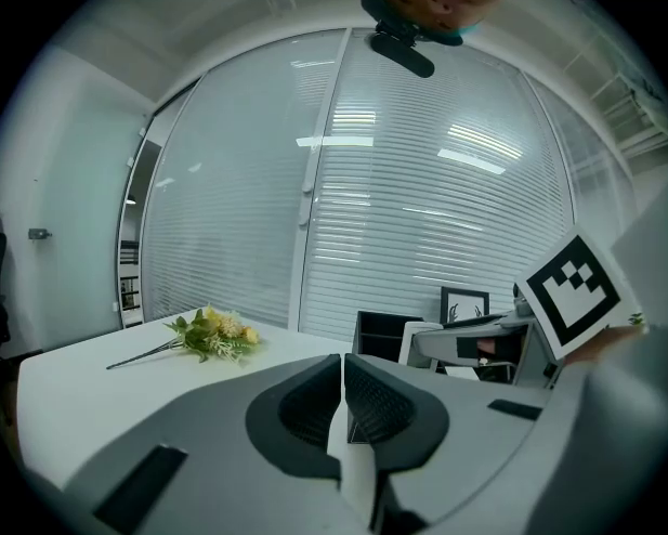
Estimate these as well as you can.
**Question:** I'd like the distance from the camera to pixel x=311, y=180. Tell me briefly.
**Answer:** Maybe 44.4 cm.

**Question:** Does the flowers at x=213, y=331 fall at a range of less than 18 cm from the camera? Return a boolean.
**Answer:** False

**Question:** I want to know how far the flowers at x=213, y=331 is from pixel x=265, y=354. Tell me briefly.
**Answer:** ~12.2 cm

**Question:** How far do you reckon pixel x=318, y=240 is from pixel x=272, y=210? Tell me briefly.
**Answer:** It comes to 18.2 cm.

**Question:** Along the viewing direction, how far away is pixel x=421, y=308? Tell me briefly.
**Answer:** Around 42.9 cm.

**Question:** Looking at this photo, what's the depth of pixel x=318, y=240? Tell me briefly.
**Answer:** Close to 47.4 cm.

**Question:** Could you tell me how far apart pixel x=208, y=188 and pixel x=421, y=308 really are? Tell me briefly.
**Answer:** Estimated: 88.5 cm.

